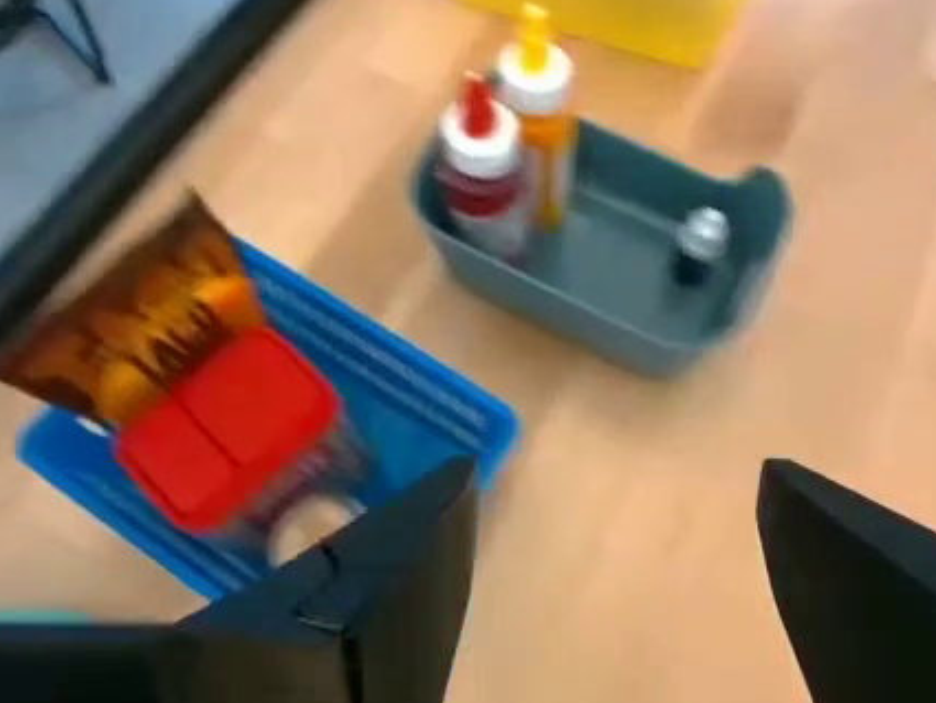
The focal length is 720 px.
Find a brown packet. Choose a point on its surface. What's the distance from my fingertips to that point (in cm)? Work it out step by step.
Where the fingertips would meet: at (616, 488), depth ≈ 11.0 cm
Brown packet: at (135, 329), depth ≈ 23.4 cm
Forward = object depth - fingertip depth = 23.4 - 11.0 = 12.4 cm
Right of the fingertips ≈ -14.7 cm
Down from the fingertips ≈ -3.0 cm
Distance = sqrt(forward^2 + right^2 + down^2) = sqrt(12.4^2 + (-14.7)^2 + (-3.0)^2) = 19.5 cm
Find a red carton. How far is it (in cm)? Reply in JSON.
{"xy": [234, 422], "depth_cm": 23.8}
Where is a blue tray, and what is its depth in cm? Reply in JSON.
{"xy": [417, 393], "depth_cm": 29.8}
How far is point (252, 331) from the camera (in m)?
0.25
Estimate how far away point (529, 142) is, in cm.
30.2
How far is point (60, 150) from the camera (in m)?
1.36
